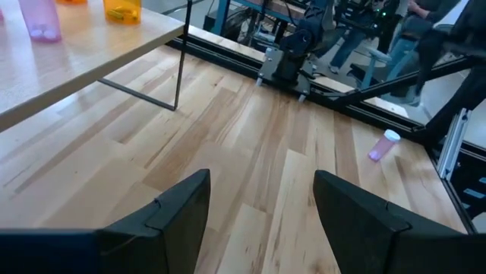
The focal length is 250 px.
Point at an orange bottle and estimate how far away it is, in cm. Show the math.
Location: (118, 15)
Edge pixels: (105, 12), (140, 12)
Size in the image = 140 - 105 = 35 px
True size: about 3.8 cm
Depth = focal length * true size / size in the image = 250 * 3.8 / 35 = 27.1 cm
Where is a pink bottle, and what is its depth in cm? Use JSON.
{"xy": [39, 12], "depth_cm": 20.2}
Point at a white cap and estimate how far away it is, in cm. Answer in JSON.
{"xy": [392, 135], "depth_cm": 44.2}
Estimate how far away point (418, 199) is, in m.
0.43
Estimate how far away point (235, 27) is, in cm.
202.9
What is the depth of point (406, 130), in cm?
57.3
